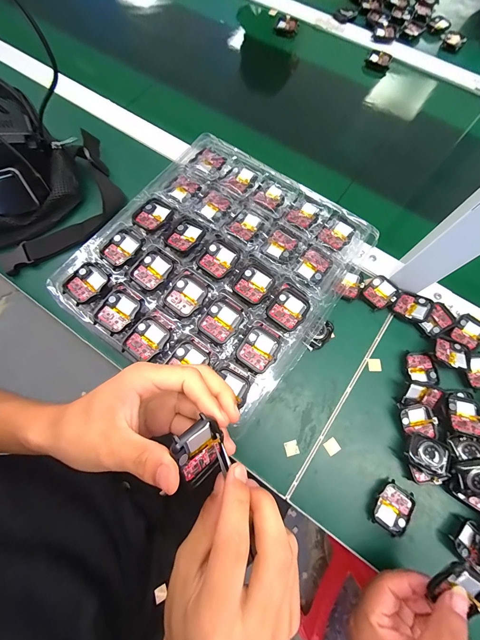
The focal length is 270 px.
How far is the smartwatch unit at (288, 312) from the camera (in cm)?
29.3
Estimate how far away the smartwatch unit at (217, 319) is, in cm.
28.5
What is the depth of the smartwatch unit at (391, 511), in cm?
29.0
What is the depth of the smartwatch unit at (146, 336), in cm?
27.9
